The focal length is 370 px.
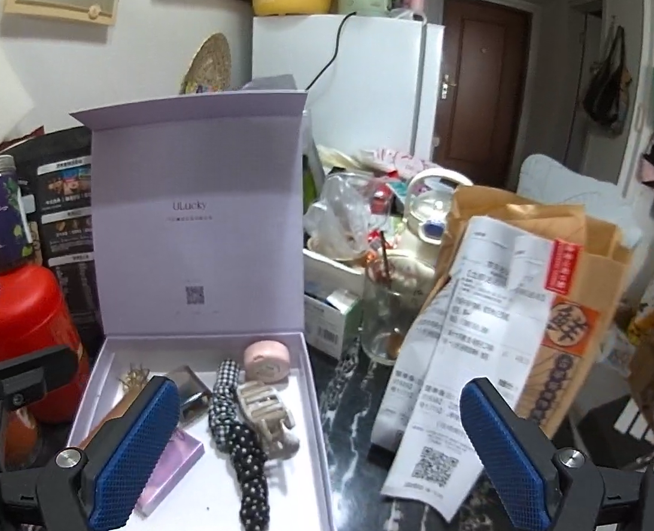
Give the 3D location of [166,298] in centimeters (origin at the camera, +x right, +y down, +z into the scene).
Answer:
(-16.6, 3.4, 35.4)

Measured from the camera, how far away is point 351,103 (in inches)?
35.62

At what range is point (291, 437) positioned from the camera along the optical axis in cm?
31.6

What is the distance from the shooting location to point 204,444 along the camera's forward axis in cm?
31.2

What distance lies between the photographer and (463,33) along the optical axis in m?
2.961

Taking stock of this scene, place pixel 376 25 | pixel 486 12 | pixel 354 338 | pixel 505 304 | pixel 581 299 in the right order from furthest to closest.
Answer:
pixel 486 12
pixel 376 25
pixel 354 338
pixel 505 304
pixel 581 299

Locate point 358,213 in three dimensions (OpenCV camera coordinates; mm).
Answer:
(42, -68, 481)

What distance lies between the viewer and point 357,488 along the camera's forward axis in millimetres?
290

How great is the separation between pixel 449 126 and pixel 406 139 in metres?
2.985

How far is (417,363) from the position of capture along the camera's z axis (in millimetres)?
286

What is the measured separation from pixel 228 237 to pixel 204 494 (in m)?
0.246

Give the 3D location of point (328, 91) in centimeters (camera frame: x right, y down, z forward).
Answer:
(0.6, -45.9, 89.8)

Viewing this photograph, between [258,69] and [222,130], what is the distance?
27.54 inches

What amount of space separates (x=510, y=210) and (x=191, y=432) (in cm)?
35.6

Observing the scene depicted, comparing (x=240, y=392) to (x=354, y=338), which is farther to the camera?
(x=354, y=338)

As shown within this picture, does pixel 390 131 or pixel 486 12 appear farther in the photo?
pixel 486 12

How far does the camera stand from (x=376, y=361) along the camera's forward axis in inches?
16.98

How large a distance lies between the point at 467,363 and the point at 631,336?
1.913m

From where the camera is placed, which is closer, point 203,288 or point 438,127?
point 203,288

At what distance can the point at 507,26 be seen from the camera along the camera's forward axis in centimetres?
275.6

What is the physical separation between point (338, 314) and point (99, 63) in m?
0.592

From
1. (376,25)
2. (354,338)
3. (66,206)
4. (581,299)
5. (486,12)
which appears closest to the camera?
(581,299)

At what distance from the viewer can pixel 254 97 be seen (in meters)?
0.297
